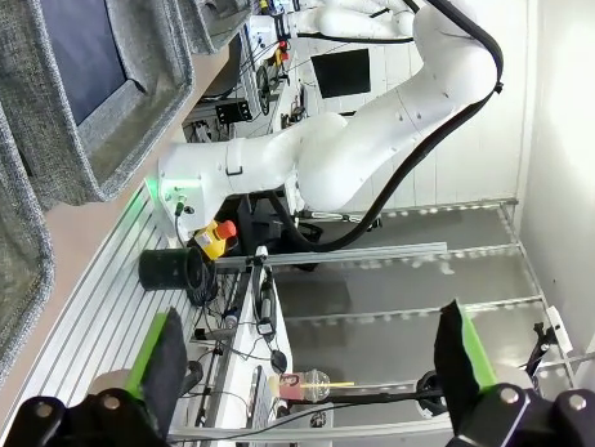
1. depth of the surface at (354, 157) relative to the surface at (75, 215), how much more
roughly 39 cm
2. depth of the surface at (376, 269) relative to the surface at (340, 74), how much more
roughly 94 cm
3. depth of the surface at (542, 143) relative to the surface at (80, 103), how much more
roughly 275 cm
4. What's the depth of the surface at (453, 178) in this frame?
roughly 391 cm
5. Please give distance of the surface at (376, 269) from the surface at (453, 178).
roughly 106 cm
